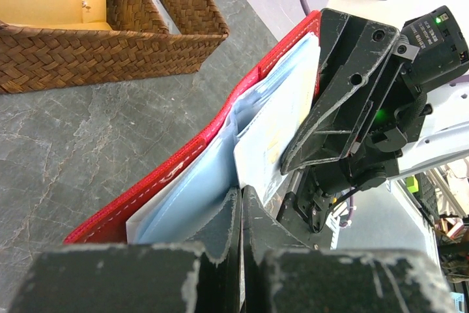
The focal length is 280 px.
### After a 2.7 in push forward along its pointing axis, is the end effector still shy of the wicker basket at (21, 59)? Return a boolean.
True

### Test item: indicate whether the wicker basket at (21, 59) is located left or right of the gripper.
Left.

